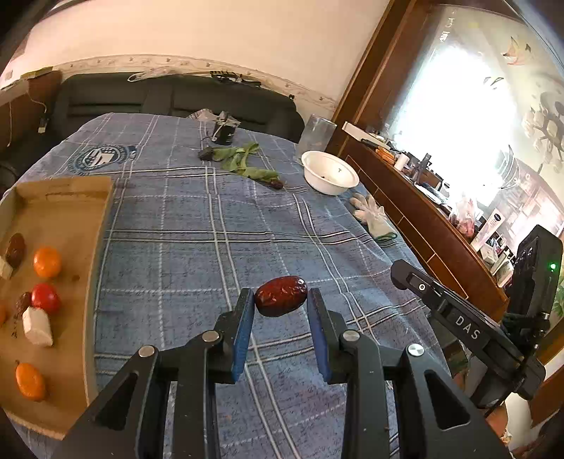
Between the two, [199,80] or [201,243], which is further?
[199,80]

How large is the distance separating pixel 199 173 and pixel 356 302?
0.33 m

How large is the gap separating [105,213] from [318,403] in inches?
11.99

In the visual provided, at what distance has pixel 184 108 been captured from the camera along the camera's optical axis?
103.0 cm

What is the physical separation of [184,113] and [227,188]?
3.457 feet

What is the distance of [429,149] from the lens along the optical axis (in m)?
0.90

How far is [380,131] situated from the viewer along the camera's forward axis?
44.52 inches

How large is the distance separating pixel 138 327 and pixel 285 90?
1661 mm

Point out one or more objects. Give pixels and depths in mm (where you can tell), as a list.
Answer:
- blue plaid cloth [211,226]: 286 mm
- white glove [373,215]: 464 mm
- wrinkled red date [281,296]: 114 mm
- red tomato [46,297]
- white bowl [329,173]: 547 mm
- cardboard tray [70,268]

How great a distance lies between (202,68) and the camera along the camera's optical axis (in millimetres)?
1069

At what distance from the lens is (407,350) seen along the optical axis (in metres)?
0.06

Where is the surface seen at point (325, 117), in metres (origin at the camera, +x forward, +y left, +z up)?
(1.531, -0.358, 0.971)

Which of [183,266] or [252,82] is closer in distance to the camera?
[183,266]

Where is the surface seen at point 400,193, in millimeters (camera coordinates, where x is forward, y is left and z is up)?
(764, -479, 177)

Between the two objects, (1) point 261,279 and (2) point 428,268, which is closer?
(1) point 261,279

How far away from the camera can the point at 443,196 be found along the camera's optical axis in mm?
763

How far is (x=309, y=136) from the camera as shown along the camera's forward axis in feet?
1.84

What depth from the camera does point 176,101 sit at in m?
0.99
